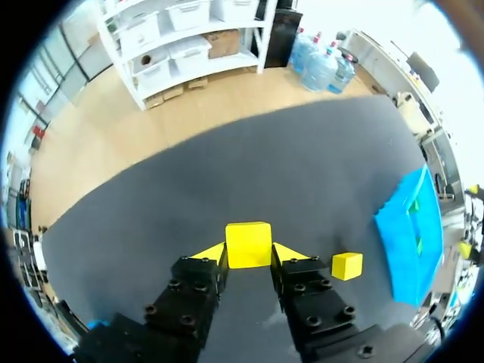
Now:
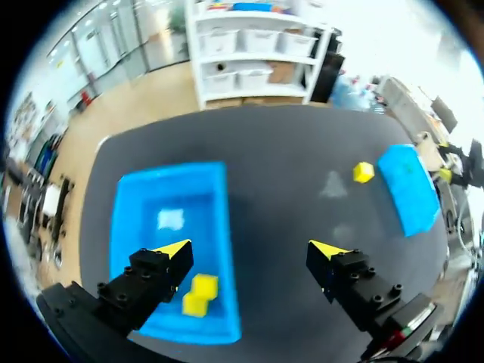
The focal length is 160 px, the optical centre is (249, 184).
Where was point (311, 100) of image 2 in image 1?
[267, 67]
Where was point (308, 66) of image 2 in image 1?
[256, 29]
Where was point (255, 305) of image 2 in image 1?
out of view
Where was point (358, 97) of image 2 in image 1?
[324, 57]
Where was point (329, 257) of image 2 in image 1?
on the gripper
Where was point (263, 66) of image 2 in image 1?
[200, 41]
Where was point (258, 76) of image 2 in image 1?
[195, 55]
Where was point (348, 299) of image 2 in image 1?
on the gripper
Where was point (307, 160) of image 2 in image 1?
[238, 278]
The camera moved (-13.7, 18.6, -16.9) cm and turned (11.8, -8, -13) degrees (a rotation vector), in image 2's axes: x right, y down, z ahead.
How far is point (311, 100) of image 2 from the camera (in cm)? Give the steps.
Same point in image 1: (267, 67)
Lens distortion: too large to triangulate
Depth ≈ 156.0 cm
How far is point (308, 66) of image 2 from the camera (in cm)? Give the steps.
Same point in image 1: (256, 29)
Lens distortion: too large to triangulate
Depth ≈ 121.9 cm
